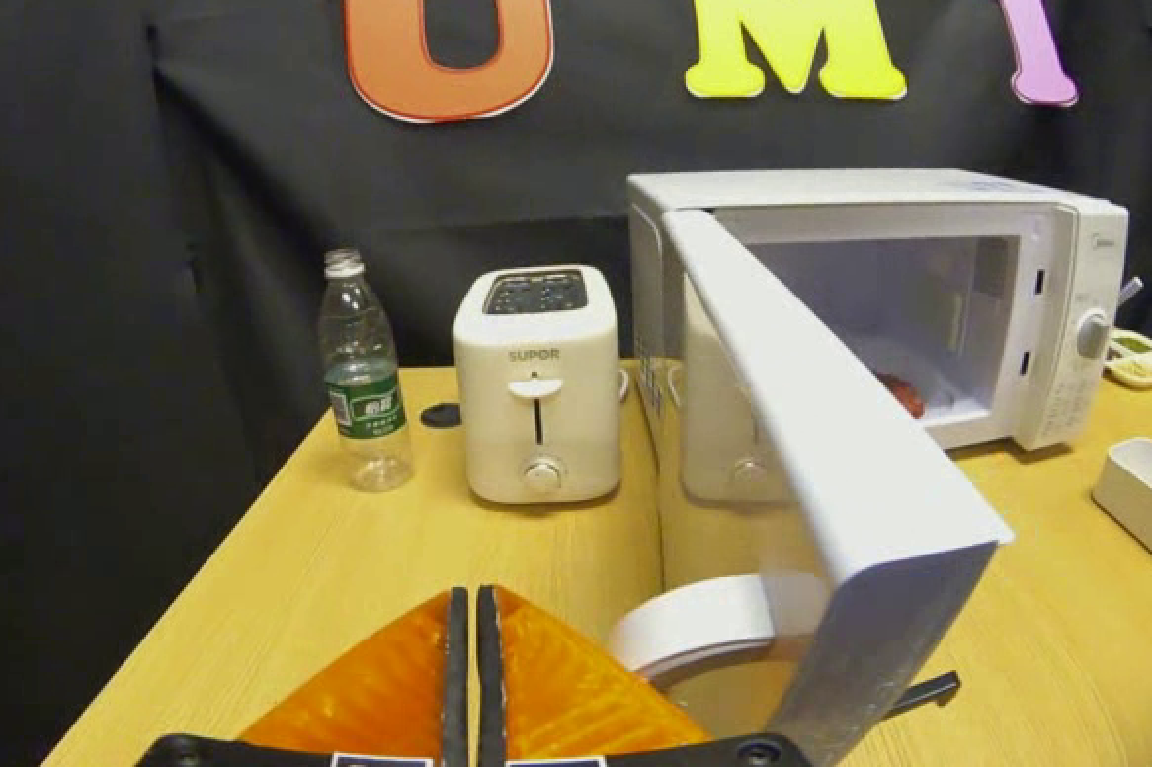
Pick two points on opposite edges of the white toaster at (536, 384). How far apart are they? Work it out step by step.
Real size ≈ 12.4 cm
Opposite edges: (458, 390), (622, 379)
Apparent size = √((622 - 458)² + (390 - 379)²) = 164 px
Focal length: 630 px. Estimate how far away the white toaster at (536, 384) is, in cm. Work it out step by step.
Depth = focal length × real size / apparent size = 630 × 12.4 / 164 = 47.6 cm
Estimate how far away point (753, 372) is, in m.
0.15
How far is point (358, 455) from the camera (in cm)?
52.5
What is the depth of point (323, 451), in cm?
62.0
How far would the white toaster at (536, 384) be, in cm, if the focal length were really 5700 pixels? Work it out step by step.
Depth = focal length × real size / apparent size = 5700 × 12.4 / 164 = 431.0 cm
